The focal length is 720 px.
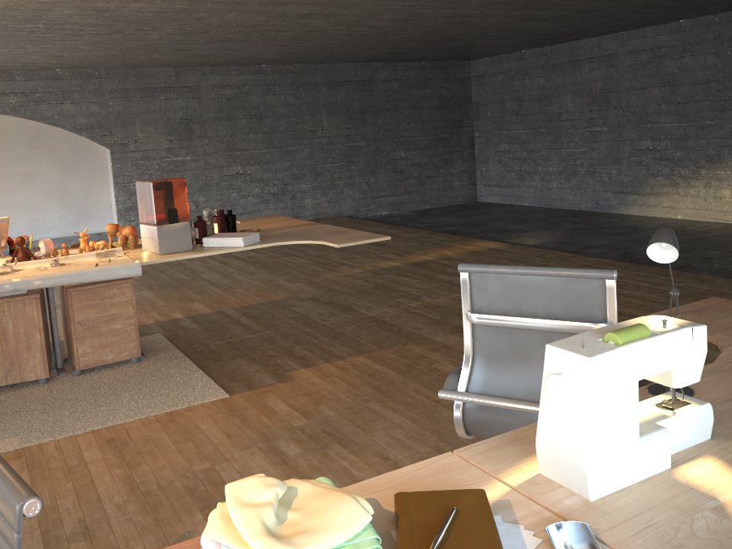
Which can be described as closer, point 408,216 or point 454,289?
point 454,289

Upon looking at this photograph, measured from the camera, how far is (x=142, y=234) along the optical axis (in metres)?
4.55

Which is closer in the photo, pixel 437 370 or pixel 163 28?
pixel 437 370

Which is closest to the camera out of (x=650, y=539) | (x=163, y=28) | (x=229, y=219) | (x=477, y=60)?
(x=650, y=539)

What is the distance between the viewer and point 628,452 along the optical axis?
4.42 ft

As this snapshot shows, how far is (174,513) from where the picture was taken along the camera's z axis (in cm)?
285

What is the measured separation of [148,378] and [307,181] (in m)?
7.50

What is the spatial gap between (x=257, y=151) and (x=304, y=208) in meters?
1.24

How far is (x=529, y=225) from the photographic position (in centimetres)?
995

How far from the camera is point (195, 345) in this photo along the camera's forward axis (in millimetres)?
5068

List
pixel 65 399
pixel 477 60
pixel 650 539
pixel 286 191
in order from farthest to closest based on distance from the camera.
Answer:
pixel 477 60 > pixel 286 191 > pixel 65 399 > pixel 650 539

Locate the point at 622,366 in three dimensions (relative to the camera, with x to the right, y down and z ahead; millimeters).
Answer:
(458, 164, 1308)

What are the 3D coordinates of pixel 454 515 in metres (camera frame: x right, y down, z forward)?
(0.15, 0.39, 1.22)

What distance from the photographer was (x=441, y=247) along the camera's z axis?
825 cm

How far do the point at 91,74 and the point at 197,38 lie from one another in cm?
300

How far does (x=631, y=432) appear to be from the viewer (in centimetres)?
134

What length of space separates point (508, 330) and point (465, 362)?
17 cm

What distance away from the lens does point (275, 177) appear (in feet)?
37.1

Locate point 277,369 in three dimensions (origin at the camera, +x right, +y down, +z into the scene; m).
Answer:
(-0.54, 0.58, 4.44)

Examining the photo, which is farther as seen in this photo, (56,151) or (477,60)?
(477,60)

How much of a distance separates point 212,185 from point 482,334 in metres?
9.26

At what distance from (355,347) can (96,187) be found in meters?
7.00

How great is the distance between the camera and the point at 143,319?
5.88m
